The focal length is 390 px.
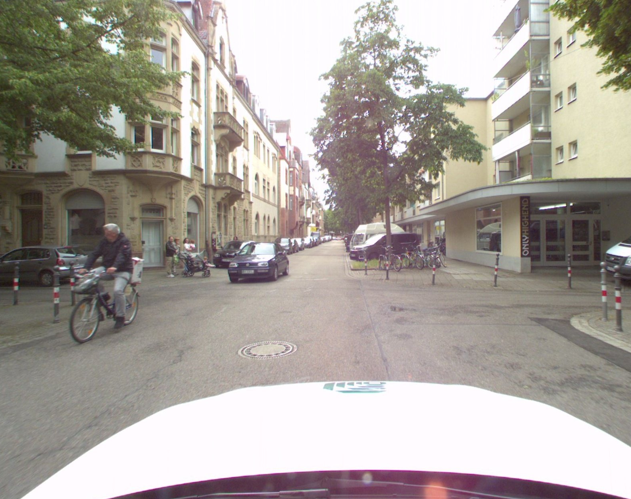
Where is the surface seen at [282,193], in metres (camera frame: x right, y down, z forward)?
(-4.29, -7.67, 54.03)

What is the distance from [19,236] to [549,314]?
890 inches

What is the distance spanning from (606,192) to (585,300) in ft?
25.0

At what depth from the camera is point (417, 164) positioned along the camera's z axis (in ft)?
60.3

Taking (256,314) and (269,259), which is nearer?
(256,314)

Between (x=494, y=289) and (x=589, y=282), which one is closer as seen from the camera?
(x=494, y=289)

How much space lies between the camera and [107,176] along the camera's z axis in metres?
18.4

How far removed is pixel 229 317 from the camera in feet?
23.8

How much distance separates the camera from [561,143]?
1860cm

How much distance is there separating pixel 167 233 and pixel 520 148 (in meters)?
19.7

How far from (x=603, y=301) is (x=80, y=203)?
20763 millimetres

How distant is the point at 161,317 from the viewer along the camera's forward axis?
7562 millimetres

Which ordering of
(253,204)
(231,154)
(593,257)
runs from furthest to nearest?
(253,204) → (231,154) → (593,257)

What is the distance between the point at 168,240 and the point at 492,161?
23.3 m

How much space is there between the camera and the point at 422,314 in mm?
7015

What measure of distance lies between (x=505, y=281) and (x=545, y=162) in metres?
11.0

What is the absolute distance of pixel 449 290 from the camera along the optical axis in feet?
34.6

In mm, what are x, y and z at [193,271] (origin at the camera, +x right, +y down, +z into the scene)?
(-5097, 906, 17098)

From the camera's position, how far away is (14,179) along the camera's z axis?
62.8 ft

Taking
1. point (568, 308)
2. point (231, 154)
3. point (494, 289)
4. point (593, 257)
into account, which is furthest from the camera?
point (231, 154)

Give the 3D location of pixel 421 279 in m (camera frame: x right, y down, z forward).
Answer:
(3.74, 1.03, 13.18)

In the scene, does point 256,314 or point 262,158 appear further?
point 262,158

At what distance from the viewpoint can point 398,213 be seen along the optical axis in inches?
2098
